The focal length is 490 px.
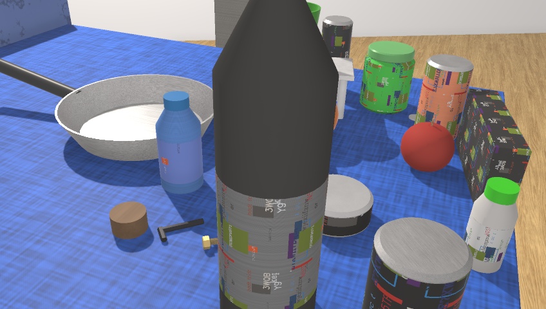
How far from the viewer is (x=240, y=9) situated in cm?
209.7

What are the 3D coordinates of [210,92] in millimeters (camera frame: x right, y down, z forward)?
(-101, -101, 786)

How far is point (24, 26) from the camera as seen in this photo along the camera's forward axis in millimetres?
1121

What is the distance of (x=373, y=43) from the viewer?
826 millimetres

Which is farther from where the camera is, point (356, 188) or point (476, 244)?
point (356, 188)

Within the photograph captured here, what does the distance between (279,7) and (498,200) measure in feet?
0.995

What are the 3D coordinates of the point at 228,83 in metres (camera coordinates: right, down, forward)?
(-0.028, -0.045, 0.310)

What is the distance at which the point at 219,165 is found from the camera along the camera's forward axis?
0.353 metres

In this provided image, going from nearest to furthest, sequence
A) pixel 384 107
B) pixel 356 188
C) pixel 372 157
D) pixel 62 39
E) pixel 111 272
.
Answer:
pixel 111 272
pixel 356 188
pixel 372 157
pixel 384 107
pixel 62 39

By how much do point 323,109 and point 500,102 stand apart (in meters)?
0.441

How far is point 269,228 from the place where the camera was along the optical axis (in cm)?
35.2

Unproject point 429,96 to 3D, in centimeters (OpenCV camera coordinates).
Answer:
(23.2, -8.5, 71.8)

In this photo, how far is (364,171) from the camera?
0.669 m

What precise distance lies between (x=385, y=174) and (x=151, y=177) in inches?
12.42

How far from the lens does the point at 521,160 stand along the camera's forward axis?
551mm

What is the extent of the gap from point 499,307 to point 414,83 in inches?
22.77

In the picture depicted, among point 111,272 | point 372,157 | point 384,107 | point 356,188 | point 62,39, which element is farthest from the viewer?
point 62,39

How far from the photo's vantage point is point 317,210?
0.364m

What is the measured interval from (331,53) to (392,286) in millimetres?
570

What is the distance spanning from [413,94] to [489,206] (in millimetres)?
468

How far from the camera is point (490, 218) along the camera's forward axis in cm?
47.3

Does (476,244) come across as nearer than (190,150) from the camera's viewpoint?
Yes
